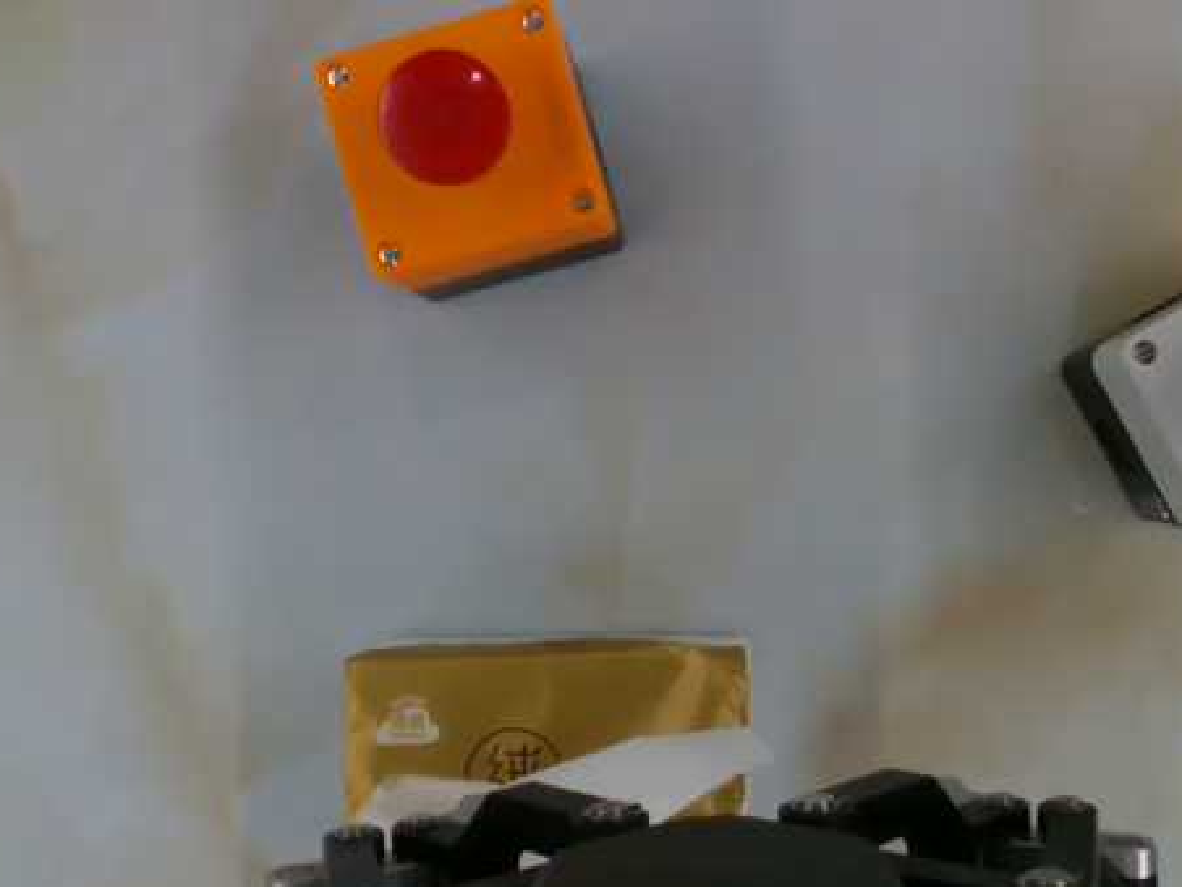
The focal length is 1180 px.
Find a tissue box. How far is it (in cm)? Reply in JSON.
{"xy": [464, 710], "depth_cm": 39.6}
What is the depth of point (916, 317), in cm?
44.8
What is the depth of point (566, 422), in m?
0.447
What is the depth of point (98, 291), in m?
0.444
